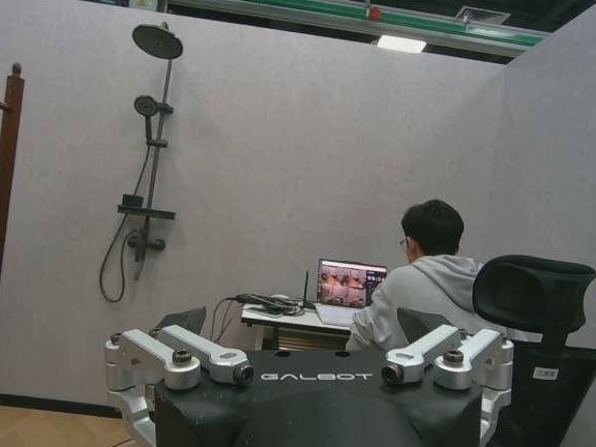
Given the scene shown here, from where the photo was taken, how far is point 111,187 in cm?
208.7

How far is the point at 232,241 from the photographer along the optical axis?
7.021 feet

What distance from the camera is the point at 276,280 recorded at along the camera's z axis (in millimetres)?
2160

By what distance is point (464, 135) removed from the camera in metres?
2.245

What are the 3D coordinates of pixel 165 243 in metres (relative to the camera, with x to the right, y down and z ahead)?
(-0.698, 0.106, 2.109)

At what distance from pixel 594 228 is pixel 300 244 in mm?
1259

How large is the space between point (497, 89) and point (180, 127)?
1.738 metres

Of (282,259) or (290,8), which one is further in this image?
(290,8)

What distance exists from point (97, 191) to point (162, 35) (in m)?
0.873

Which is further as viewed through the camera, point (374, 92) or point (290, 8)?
point (290, 8)

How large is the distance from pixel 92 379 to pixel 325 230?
1.455 metres

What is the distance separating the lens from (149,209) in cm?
199.0

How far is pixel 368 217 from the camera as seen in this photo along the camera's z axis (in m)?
2.202

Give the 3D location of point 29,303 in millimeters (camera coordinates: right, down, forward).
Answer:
(-1399, 419, 2052)

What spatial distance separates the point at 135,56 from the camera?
209.4cm

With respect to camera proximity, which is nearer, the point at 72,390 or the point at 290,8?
the point at 72,390

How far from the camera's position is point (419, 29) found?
3.899m

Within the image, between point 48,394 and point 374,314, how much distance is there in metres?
1.856

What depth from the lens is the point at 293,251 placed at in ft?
7.109

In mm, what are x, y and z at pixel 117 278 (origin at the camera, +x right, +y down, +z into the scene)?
(-945, 290, 2089)

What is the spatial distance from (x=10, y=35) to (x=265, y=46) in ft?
4.357
